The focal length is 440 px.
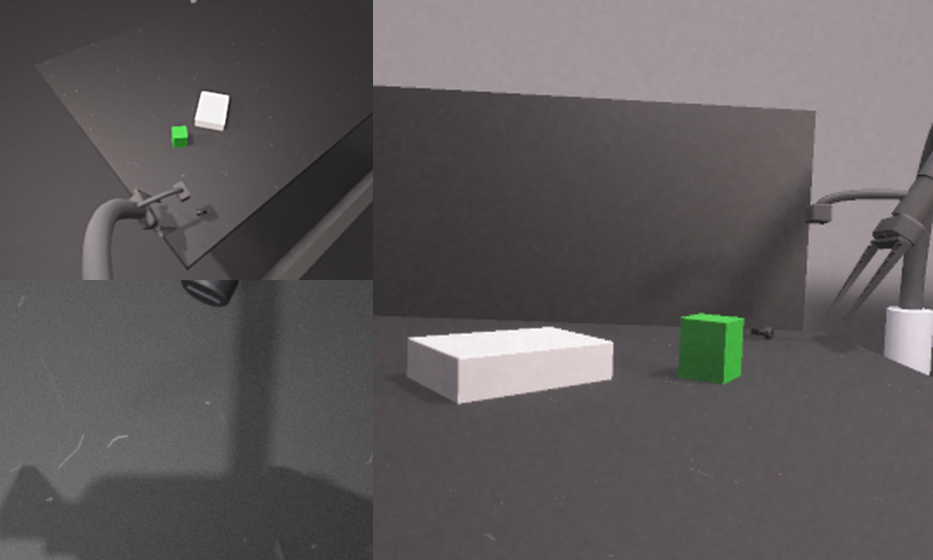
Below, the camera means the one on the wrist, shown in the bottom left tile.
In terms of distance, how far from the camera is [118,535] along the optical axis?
16.3 centimetres

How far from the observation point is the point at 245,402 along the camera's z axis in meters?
0.17

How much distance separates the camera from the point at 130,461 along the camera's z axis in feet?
0.54

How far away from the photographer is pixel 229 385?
168 millimetres

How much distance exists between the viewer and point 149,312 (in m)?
0.17

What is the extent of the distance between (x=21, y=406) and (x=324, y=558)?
12.8 cm

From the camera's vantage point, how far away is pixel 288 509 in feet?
0.55

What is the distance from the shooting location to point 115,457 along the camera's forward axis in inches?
6.48

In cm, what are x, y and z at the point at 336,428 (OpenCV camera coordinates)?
(5.6, 0.3, 16.9)

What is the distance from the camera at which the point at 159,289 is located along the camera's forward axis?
0.553 feet

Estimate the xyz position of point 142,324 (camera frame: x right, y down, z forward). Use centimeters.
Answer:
(-1.7, -3.6, 16.8)

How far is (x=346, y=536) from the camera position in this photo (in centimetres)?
16.7

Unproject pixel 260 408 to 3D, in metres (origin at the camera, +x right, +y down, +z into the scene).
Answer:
(0.028, -0.004, 0.168)
